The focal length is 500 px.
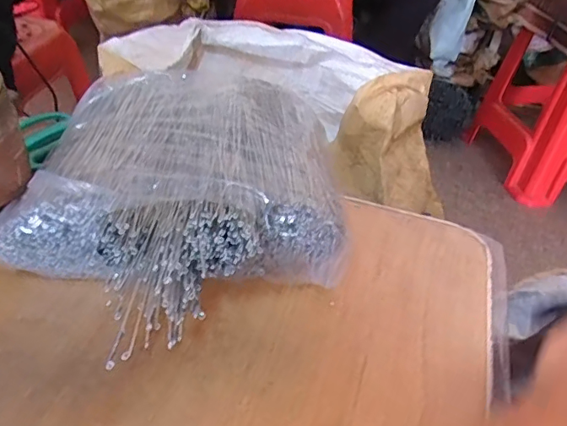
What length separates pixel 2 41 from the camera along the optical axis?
2.827 feet

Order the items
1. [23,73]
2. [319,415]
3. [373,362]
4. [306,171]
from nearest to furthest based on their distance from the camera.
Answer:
[319,415]
[373,362]
[306,171]
[23,73]

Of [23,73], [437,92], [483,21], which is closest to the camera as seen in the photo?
[23,73]

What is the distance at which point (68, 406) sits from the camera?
11.08 inches

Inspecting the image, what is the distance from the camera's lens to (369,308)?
351mm

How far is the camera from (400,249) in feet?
1.301

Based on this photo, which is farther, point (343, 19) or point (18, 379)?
point (343, 19)

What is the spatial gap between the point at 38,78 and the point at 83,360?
2.430 ft

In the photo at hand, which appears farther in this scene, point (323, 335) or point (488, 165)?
point (488, 165)

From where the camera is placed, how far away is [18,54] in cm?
88.9

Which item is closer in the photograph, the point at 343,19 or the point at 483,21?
the point at 343,19

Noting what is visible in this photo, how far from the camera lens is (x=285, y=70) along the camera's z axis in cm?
55.9

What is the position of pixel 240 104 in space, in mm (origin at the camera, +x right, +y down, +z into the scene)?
(-34, -87, 401)

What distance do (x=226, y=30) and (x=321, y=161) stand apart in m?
0.258

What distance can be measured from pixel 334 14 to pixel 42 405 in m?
1.318

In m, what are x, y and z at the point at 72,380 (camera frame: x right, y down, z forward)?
(-0.124, 0.098, 0.294)

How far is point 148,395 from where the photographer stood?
287mm

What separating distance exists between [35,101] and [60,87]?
57 millimetres

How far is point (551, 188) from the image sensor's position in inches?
59.72

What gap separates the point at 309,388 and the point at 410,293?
0.367 ft

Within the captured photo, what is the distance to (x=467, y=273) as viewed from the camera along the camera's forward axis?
380 mm

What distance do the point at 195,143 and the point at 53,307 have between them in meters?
0.146

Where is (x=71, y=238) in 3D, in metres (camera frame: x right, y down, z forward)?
(-0.131, 0.016, 0.310)
